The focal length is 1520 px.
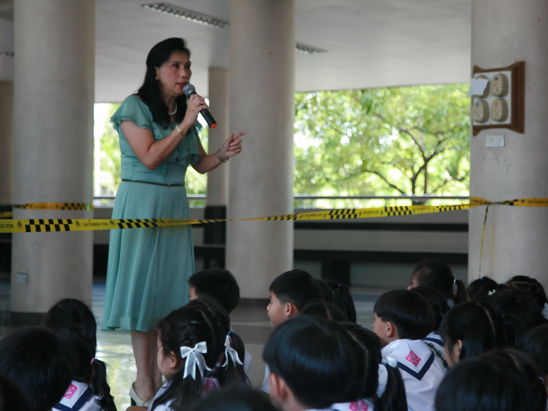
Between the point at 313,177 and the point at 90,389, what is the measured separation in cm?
4370

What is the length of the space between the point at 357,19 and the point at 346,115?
95.2 ft

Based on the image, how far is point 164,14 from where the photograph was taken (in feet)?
55.7

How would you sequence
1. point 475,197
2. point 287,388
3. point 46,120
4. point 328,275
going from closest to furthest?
point 287,388 → point 475,197 → point 46,120 → point 328,275

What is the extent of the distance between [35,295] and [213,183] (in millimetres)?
10448

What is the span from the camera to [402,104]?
4440 centimetres

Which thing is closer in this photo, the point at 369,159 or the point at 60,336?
the point at 60,336

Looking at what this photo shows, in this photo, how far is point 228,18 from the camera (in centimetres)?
1733

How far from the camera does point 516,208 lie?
8.62 metres

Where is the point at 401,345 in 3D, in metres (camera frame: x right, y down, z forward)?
(0.40, 0.44, 4.79)

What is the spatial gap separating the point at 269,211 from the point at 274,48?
4.85 ft

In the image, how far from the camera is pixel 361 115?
149ft

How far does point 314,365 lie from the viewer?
284 centimetres

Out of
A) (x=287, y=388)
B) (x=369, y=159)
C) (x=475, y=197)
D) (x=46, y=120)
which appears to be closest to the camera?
(x=287, y=388)

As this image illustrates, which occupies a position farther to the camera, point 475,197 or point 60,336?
point 475,197

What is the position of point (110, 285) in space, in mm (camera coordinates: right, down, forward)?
(-678, 332, 6288)

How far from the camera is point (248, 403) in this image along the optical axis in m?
1.99

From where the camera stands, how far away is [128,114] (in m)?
6.12

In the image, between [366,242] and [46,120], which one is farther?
[366,242]

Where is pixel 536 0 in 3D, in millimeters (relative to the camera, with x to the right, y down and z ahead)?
(1479, -1152, 8501)

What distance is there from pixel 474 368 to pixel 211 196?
1939 centimetres

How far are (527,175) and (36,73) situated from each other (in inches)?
176

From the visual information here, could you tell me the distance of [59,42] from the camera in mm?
11515
